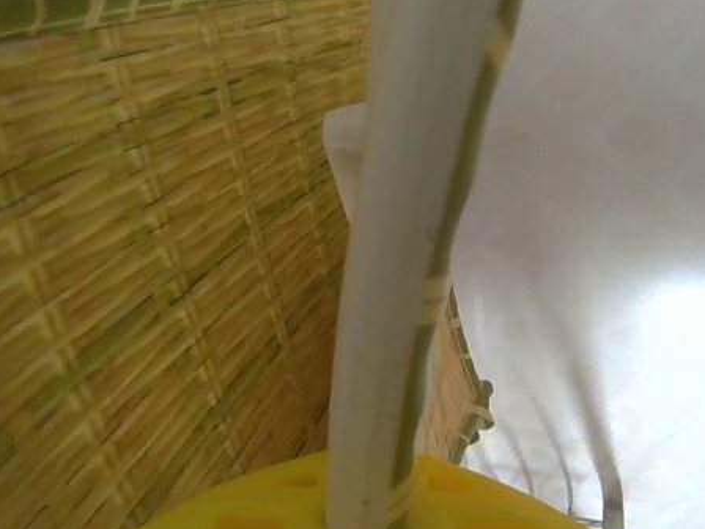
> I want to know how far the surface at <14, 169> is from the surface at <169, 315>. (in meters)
About 0.048 m
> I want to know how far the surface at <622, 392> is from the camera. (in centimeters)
About 39.8 cm
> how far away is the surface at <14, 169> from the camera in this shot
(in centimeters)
About 9.5 cm
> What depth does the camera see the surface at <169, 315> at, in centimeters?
About 13.4 cm
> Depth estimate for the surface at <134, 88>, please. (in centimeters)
About 12.4 cm
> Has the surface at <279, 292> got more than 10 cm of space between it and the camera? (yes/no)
Yes
